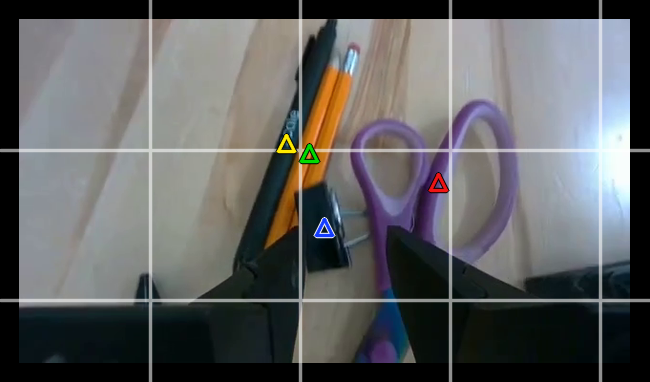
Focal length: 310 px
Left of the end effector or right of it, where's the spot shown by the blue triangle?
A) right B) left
B

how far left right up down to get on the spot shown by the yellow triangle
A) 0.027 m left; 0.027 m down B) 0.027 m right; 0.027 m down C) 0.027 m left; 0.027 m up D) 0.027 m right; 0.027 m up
C

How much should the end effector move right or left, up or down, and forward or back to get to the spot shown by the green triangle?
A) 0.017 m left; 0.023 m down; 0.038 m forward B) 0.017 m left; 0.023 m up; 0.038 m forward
B

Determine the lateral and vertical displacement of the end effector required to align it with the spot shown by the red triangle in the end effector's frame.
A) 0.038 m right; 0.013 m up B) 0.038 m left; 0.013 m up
A

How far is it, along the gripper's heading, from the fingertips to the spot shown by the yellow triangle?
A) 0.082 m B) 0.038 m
B

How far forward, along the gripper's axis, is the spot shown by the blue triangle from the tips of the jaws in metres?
0.014 m

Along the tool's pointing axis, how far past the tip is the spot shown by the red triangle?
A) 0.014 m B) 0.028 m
B

